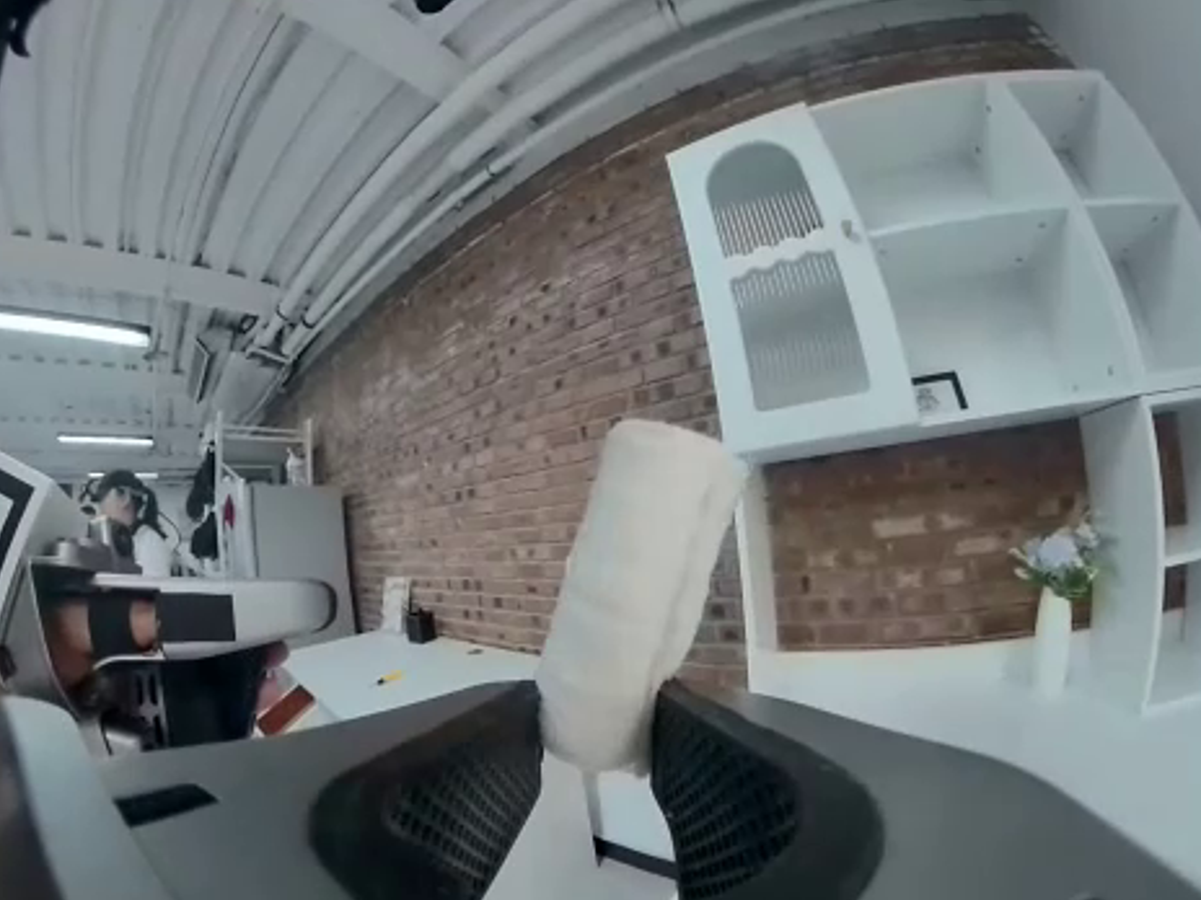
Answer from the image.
Q1. Width of the roll greater than 7 cm?
A1. no

